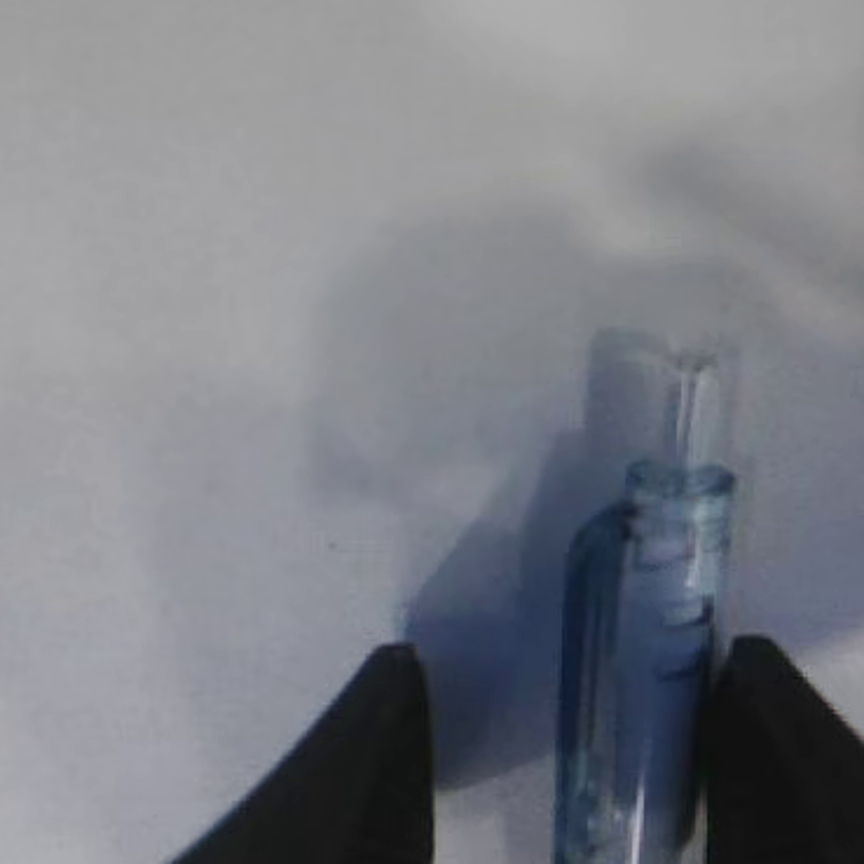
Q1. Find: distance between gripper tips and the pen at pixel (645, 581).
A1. 1.7 centimetres

